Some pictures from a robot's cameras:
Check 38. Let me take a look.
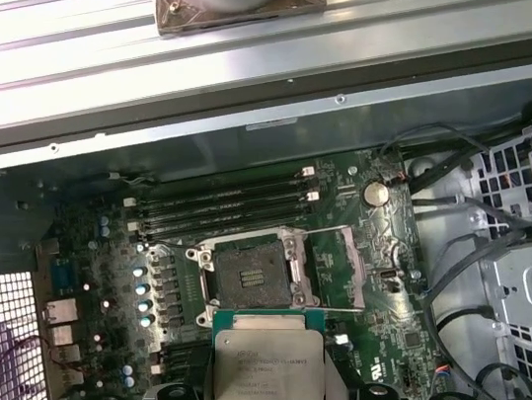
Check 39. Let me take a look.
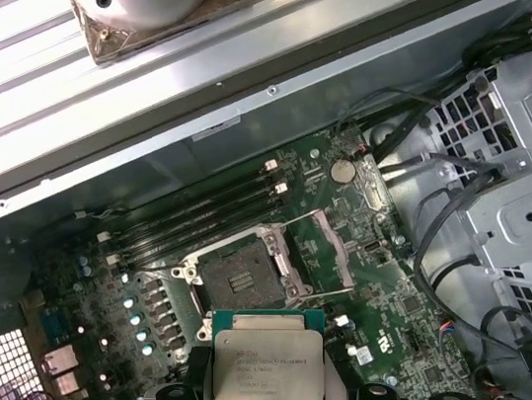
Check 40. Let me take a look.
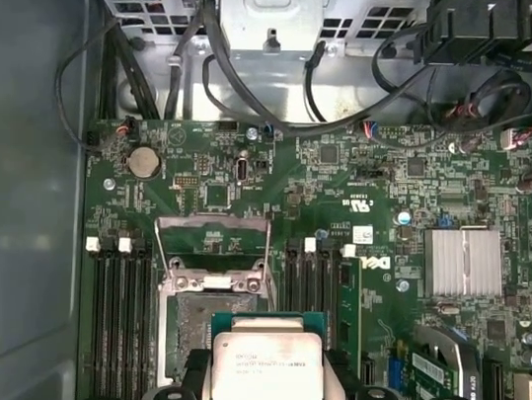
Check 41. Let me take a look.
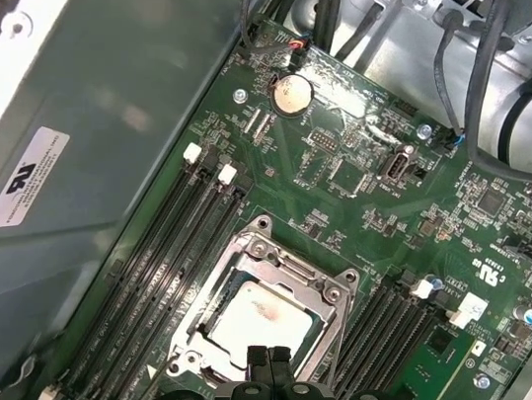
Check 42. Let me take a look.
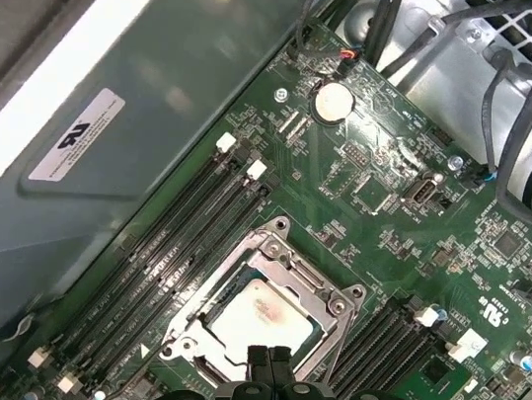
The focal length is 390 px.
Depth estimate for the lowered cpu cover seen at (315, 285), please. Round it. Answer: 0.21 m
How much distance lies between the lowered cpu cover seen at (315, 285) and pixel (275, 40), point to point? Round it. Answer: 0.13 m
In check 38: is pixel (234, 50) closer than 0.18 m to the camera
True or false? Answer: false
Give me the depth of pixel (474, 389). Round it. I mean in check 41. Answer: 0.22 m
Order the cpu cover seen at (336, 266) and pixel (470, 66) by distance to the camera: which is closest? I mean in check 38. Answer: pixel (470, 66)
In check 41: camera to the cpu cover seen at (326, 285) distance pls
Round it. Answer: 0.21 m
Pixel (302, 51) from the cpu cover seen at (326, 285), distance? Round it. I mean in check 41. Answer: 0.12 m
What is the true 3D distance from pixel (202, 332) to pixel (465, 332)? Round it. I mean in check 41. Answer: 0.13 m
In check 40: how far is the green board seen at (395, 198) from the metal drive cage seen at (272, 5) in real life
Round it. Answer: 0.15 m
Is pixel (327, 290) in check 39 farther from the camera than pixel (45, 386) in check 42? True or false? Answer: true
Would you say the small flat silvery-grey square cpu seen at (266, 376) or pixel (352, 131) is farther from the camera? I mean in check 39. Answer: pixel (352, 131)
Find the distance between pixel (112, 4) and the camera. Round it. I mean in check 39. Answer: 0.33 m
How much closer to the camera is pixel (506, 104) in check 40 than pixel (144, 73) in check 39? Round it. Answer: 0.09 m
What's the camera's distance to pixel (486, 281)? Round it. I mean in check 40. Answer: 0.25 m
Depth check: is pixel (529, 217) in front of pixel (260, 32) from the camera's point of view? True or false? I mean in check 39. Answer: true
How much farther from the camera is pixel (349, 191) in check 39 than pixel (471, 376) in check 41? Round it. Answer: 0.12 m
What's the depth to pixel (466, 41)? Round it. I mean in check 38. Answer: 0.37 m
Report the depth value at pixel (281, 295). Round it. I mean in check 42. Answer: 0.21 m
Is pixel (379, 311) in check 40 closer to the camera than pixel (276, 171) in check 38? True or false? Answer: true
